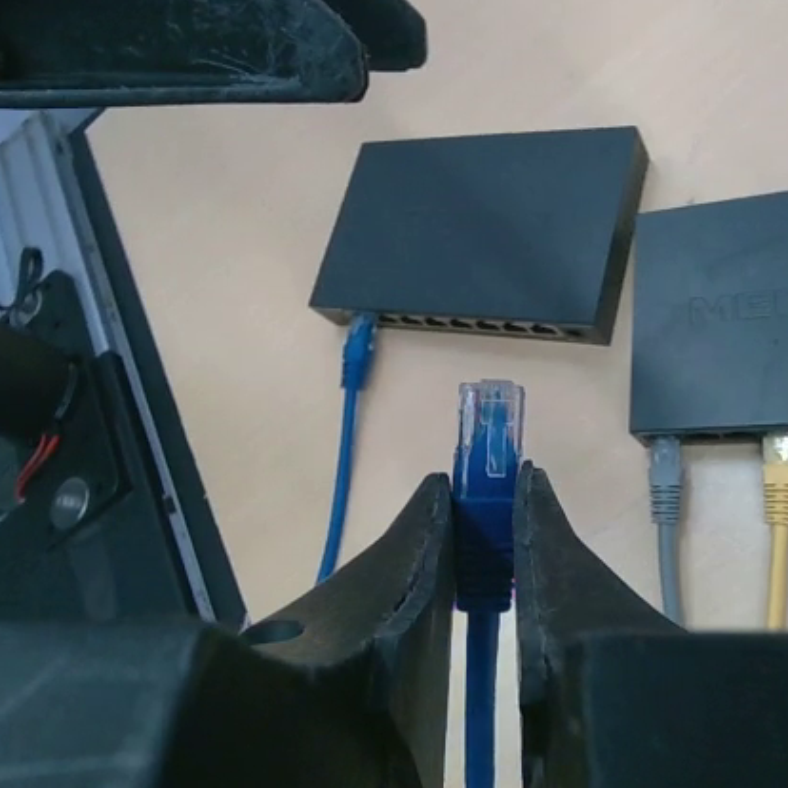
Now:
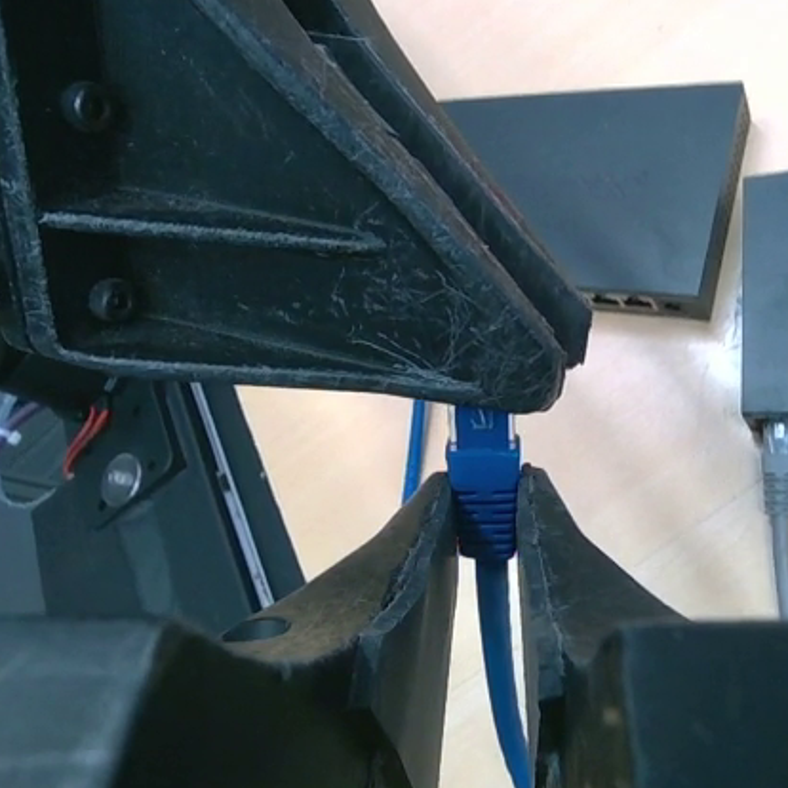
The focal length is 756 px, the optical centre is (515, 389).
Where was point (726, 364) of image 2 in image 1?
[617, 386]
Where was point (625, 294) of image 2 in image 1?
[530, 322]
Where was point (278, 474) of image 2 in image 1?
[219, 495]
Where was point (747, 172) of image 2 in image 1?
[643, 208]
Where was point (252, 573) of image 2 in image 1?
[194, 591]
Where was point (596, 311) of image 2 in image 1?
[506, 337]
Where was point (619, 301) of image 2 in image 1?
[526, 328]
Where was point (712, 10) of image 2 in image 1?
[617, 57]
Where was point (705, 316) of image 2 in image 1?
[605, 341]
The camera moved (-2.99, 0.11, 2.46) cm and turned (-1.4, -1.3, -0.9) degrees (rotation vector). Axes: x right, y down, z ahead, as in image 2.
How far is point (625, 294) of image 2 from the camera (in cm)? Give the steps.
Match in image 1: (530, 322)
Lens distortion: small
Without the rotation = (530, 322) rotated by (1.4, 1.3, 0.9) degrees = (548, 304)
Shift in x = 548 - 625 = -77 px
Pixels from centre = 548 - 515 = 33 px
Depth = (focal length * move right - pixels from centre * move ahead) / shift = (756 * (-2.99) - 33 * 2.46) / (-77) = (-2260.44 - 81.18) / (-77) = -2341.62 / (-77) = 30.4 cm
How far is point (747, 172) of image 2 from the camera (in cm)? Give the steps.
Match in image 1: (643, 208)
Lens distortion: small
Without the rotation = (643, 208) rotated by (1.4, 1.3, 0.9) degrees = (665, 190)
Shift in x = 665 - 747 = -82 px
Pixels from centre = 665 - 515 = 150 px
Depth = (focal length * move right - pixels from centre * move ahead) / shift = (756 * (-2.99) - 150 * 2.46) / (-82) = (-2260.44 - 369) / (-82) = -2629.44 / (-82) = 32.1 cm
